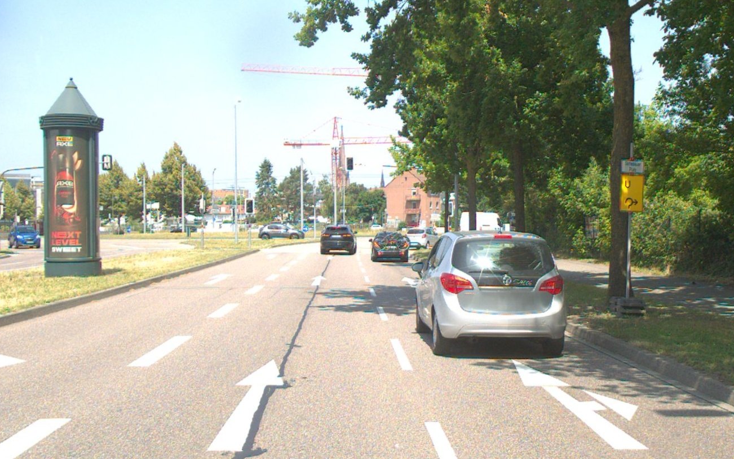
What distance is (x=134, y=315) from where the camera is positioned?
55.2 feet

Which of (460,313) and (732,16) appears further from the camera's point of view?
(732,16)

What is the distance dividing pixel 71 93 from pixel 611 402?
2155 cm

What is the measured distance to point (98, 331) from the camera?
14.2 m

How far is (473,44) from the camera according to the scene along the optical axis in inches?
823

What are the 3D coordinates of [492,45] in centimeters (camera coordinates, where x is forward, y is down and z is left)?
(2503, -484, -347)

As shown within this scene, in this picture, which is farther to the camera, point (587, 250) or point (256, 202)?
point (256, 202)

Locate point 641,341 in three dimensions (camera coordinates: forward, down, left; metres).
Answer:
(11.67, 1.39, -3.58)

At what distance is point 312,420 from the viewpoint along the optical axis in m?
7.60

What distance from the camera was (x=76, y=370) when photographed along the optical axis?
10.4 m

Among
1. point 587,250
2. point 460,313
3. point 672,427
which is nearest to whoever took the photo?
point 672,427

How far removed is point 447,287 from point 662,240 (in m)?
19.8

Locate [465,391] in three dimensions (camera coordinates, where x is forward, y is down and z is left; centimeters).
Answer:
(897, 153, -98)

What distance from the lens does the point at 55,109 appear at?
86.2 ft

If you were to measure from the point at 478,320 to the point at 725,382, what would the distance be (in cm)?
298

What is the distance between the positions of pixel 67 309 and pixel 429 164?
2751cm

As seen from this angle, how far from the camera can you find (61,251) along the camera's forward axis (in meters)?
26.0

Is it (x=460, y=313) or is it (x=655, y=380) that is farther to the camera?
(x=460, y=313)

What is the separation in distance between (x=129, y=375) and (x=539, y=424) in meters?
4.64

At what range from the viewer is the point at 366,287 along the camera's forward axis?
25.4m

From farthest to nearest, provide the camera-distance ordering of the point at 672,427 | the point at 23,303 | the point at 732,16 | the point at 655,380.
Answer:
the point at 23,303 > the point at 732,16 > the point at 655,380 > the point at 672,427

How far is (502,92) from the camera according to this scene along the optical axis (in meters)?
26.1

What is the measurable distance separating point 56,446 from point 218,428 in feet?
4.01
